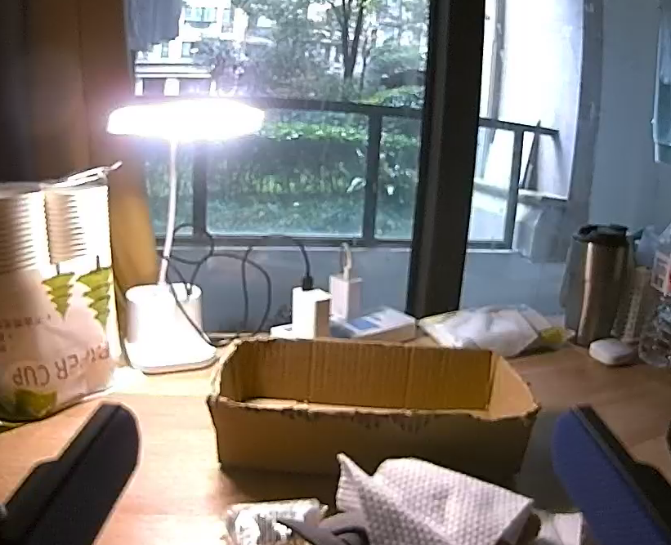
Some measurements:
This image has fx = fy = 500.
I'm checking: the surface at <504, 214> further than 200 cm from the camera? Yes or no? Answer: yes
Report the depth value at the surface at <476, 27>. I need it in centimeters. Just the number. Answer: 68.7
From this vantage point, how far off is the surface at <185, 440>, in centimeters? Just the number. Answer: 41.5
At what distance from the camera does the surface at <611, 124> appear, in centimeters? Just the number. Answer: 203.1
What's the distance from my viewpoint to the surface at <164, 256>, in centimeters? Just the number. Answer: 57.6
